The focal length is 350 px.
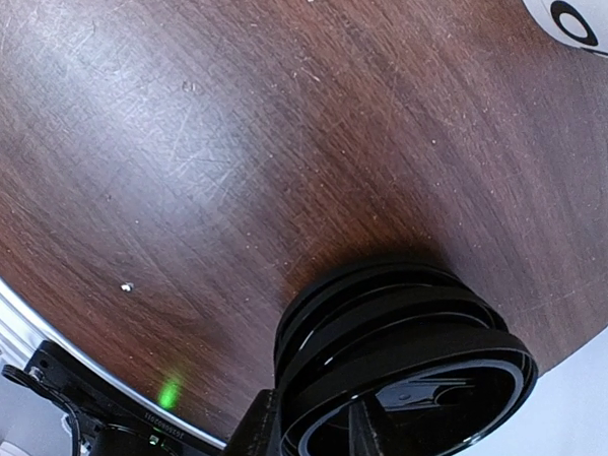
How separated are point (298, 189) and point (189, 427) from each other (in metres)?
0.19

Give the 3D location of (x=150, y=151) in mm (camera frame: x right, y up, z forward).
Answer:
(-58, 28, 119)

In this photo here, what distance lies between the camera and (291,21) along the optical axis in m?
0.10

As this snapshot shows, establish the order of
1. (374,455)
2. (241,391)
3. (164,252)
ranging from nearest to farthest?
(374,455) → (164,252) → (241,391)

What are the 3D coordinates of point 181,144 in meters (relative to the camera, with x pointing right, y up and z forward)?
(-0.045, 0.030, 0.118)

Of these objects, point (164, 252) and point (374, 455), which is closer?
point (374, 455)

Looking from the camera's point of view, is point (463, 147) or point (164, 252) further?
point (164, 252)

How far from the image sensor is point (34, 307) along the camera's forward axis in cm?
16.0

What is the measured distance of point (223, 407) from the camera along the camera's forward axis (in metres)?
0.19

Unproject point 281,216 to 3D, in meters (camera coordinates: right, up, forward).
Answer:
(-0.008, 0.004, 0.131)

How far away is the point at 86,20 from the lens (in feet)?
0.31

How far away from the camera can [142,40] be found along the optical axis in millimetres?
100

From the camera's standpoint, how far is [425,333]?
93 mm

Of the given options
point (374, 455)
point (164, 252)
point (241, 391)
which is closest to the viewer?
point (374, 455)

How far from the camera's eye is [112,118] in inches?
4.43

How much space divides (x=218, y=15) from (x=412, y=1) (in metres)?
0.07

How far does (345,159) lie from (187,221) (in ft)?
0.22

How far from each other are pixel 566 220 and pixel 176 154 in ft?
0.57

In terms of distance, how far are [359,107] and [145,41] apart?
7.9 centimetres

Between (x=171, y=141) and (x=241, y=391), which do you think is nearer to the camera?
(x=171, y=141)

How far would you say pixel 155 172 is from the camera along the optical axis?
0.403 ft

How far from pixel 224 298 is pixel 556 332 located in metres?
0.20

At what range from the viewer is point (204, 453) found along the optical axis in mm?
217
